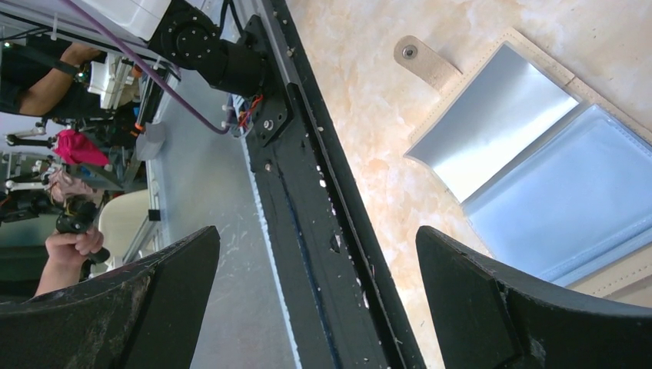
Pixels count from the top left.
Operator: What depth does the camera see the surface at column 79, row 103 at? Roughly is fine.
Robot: 1.26 m.
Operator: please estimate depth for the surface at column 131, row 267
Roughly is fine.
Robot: The depth is 0.10 m.
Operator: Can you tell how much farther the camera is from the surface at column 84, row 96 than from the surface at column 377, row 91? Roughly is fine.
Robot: The surface at column 84, row 96 is 0.95 m farther back.
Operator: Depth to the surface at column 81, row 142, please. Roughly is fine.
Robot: Maybe 2.44 m.
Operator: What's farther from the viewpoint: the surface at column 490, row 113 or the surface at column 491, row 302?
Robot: I'd go with the surface at column 490, row 113.
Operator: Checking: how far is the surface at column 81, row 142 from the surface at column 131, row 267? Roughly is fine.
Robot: Looks like 2.95 m.
